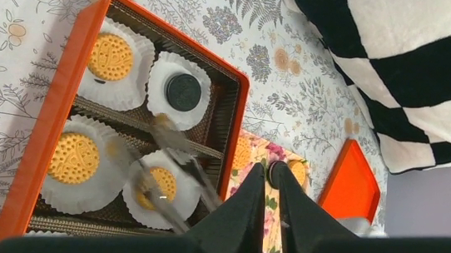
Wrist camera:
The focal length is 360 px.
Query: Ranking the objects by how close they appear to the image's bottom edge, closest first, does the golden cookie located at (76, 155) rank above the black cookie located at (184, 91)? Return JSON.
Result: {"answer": "yes"}
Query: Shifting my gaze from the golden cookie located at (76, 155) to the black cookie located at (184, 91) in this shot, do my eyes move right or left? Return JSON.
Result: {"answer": "right"}
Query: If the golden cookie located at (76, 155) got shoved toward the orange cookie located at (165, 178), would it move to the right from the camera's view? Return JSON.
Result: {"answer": "yes"}
